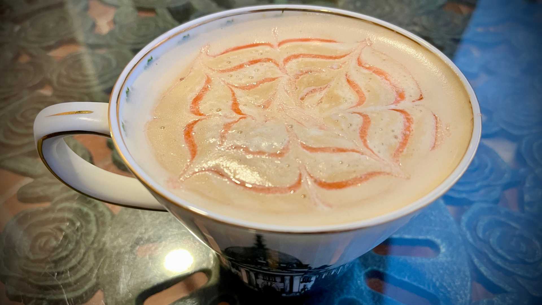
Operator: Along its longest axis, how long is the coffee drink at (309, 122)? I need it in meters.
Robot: 0.085 m
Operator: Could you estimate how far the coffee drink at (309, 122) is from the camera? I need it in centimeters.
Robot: 14.1 cm
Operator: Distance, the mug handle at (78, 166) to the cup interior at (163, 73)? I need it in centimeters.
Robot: 3.5 cm
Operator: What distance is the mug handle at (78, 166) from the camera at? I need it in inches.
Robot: 5.7 in
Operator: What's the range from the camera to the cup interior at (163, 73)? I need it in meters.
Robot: 0.152 m
